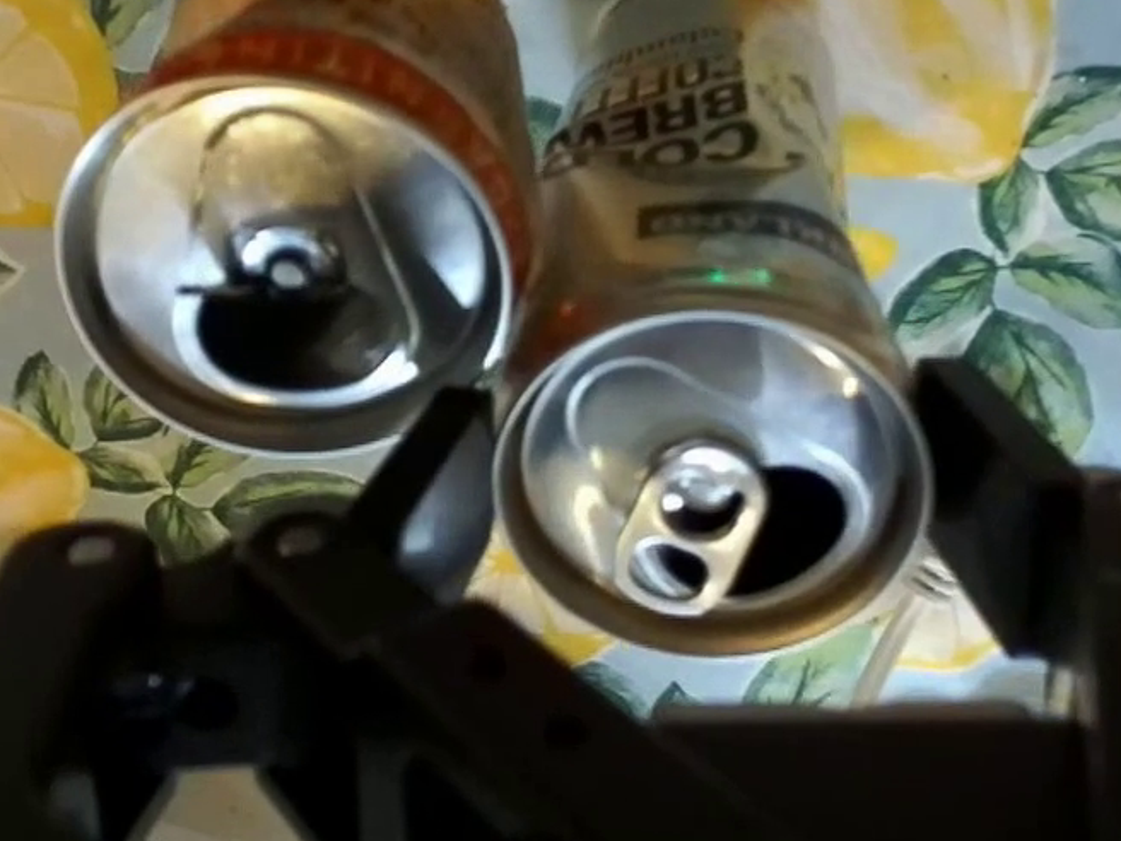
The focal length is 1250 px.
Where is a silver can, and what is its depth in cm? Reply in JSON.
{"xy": [715, 470], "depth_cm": 14.5}
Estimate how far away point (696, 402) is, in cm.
14.6
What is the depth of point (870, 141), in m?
0.30
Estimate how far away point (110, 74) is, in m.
0.30
